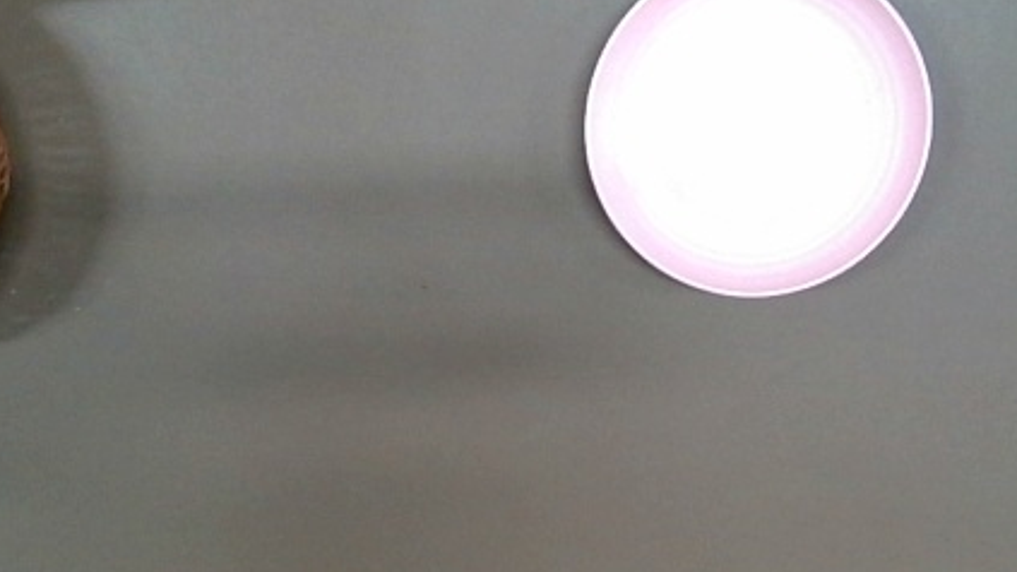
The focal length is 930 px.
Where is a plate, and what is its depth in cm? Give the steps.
Location: (756, 130)
Edges: (638, 3), (878, 242)
Span in the image = √((878 − 638)² + (242 − 3)²) = 339 px
Physical span ≈ 19.5 cm
Distance = focal length × physical span ÷ span in the image = 930 × 19.5 ÷ 339 = 53.5 cm
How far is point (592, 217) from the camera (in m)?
0.572
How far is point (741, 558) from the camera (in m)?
0.622
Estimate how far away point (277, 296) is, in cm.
59.8
